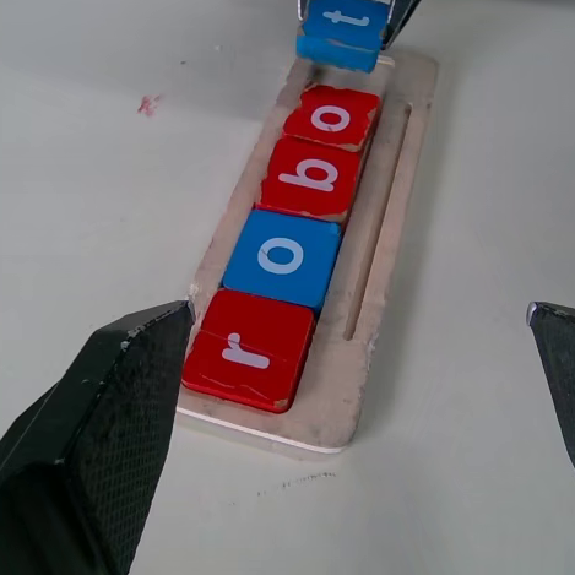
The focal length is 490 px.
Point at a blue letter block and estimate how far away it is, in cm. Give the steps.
Position in the image: (282, 261)
Edge pixels: (237, 245), (331, 268)
Apparent size = sqrt((331 - 237)**2 + (268 - 245)**2) = 97 px
Actual size ~ 3.1 cm
Depth = focal length * actual size / apparent size = 490 * 3.1 / 97 = 15.7 cm
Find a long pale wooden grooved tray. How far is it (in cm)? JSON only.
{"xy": [320, 424], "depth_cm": 13.3}
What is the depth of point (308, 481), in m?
0.129
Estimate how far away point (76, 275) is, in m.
0.154
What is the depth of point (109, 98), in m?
0.189
